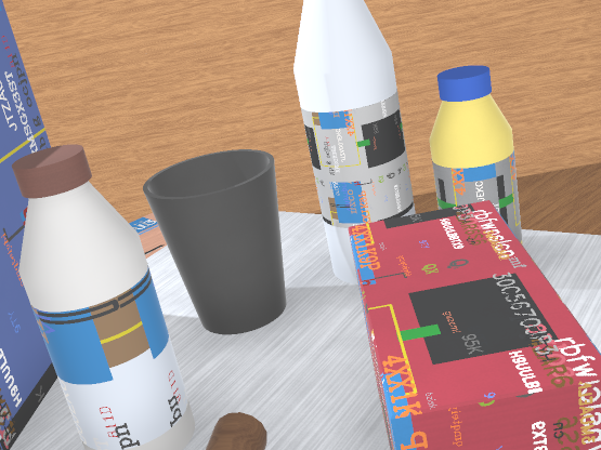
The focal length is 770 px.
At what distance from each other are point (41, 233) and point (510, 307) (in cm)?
19.3

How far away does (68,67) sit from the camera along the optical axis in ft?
9.08

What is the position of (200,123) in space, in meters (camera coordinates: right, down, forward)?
(-0.366, -0.374, 2.846)

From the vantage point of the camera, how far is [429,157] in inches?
113.81

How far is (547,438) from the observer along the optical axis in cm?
22.4

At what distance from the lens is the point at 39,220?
0.33 m

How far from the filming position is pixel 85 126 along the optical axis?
9.358 feet

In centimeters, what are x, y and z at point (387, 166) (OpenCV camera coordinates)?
(5.2, -3.6, 46.1)

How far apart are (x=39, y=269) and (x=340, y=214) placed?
202 millimetres

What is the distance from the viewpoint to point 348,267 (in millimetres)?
491

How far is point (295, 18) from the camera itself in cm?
269.4

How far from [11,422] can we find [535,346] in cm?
28.7

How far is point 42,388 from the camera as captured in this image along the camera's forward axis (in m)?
0.44

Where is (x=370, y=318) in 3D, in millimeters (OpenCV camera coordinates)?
(25, 33, 270)

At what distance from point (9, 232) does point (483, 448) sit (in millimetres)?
301

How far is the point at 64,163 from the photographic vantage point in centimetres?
32.0
